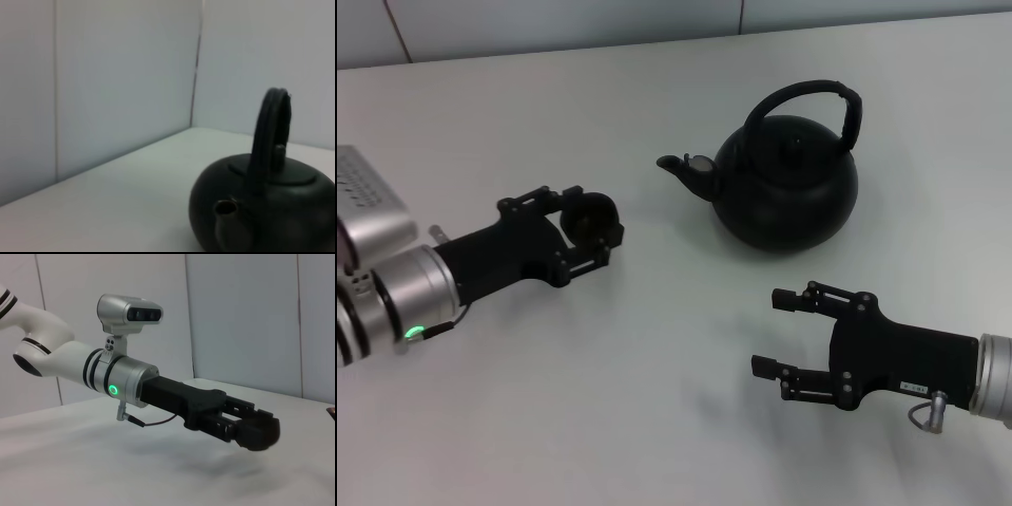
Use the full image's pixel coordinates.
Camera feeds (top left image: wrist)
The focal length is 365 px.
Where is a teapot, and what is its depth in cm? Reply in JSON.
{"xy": [269, 223], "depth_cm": 28.1}
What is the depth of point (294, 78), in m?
0.71
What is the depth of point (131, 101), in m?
0.63
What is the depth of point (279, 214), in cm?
28.2
